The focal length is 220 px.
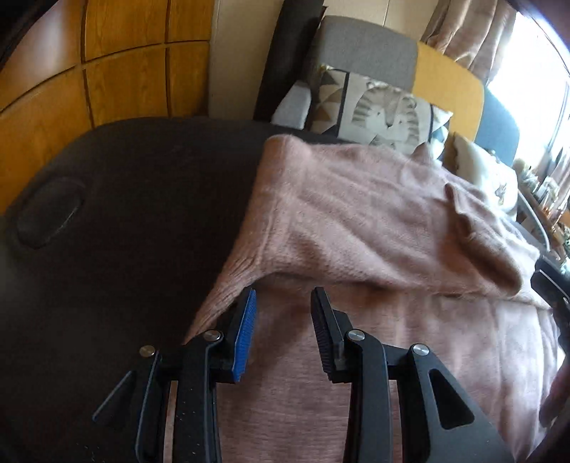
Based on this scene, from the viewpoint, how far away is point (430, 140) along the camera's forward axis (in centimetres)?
56.0

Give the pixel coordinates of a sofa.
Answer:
(371, 53)

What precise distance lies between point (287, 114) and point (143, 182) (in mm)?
309

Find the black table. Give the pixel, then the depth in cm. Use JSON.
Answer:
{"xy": [125, 214], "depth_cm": 15.6}

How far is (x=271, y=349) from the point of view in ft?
0.34

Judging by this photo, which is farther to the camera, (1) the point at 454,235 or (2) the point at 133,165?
(2) the point at 133,165

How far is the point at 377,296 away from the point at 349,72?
0.74m

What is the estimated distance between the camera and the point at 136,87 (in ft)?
1.51

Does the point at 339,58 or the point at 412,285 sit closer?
the point at 412,285

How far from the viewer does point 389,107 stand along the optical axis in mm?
546

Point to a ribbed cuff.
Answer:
[235,271]

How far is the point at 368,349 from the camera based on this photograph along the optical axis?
65mm

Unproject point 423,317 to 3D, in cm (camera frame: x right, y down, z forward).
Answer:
(10.0, 5.7, 12.4)

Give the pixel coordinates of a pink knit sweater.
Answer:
[356,214]

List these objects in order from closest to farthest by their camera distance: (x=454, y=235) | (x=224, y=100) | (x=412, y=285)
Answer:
(x=412, y=285) < (x=454, y=235) < (x=224, y=100)

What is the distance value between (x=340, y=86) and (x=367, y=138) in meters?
0.19

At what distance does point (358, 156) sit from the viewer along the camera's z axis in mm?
207

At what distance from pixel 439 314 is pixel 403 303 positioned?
0.04 metres

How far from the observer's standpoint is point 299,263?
120mm

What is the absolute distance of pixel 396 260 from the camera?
0.466ft

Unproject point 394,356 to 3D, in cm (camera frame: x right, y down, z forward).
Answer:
(4.3, 4.6, 6.6)
